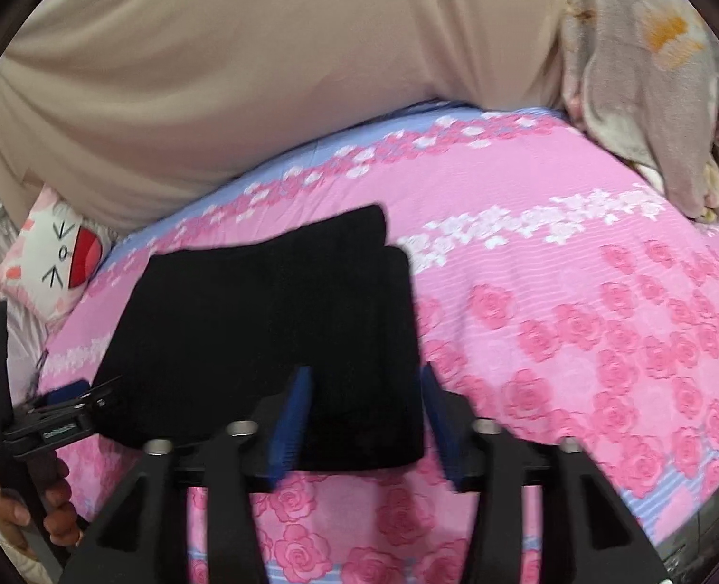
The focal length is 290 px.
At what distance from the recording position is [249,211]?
44.1 centimetres

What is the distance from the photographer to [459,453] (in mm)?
68

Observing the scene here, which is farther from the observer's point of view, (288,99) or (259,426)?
(288,99)

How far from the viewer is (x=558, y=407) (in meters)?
0.129

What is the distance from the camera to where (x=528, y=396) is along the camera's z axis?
141mm

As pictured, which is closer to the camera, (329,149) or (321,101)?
(321,101)

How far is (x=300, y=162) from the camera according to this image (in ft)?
1.683

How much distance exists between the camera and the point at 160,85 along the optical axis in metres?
0.322

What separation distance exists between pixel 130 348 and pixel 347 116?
0.505 metres

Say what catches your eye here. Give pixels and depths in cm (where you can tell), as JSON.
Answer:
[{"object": "beige cloth", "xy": [220, 98], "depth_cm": 37.5}, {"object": "cartoon-faced pillow", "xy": [59, 259]}, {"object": "bed", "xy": [576, 311], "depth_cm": 16.5}, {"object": "rumpled grey blanket", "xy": [648, 98]}, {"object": "black pants", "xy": [267, 339]}]

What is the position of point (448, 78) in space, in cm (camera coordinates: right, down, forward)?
(15.8, -38.9, 41.3)

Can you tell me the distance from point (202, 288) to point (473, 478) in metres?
0.254

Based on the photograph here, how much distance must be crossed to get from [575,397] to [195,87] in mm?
610

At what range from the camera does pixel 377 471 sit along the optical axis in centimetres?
13.9

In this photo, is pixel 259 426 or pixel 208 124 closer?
pixel 259 426

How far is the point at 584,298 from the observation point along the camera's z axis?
168 mm

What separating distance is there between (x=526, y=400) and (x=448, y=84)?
21.02 inches

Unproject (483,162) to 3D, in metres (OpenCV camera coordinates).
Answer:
(0.163, -0.173, 0.337)
